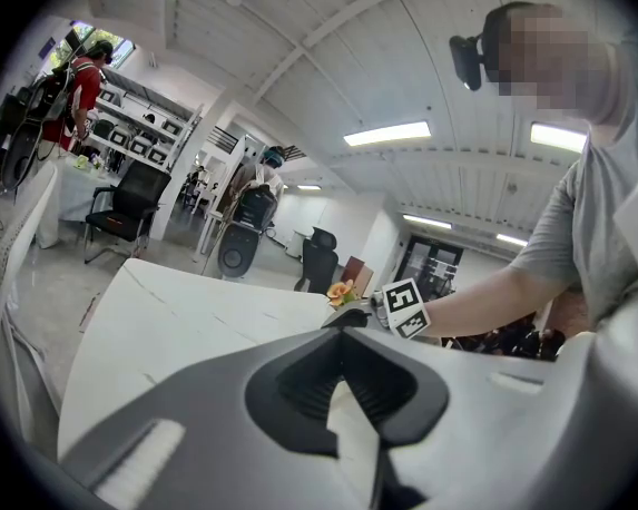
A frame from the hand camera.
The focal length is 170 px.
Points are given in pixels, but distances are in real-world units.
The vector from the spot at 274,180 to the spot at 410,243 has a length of 4.95 m.
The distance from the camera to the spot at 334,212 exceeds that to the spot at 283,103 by 2.34 m.
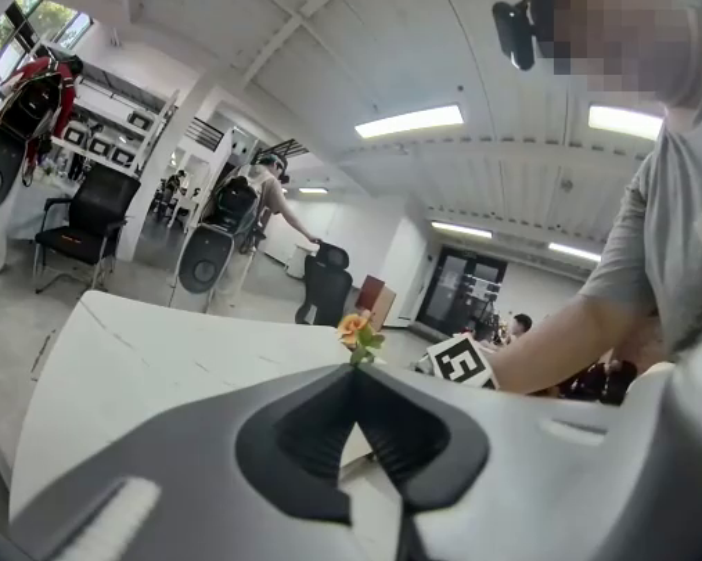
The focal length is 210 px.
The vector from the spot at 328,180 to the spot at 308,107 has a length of 2.14 m.
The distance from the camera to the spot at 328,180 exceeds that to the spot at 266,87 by 2.40 m.
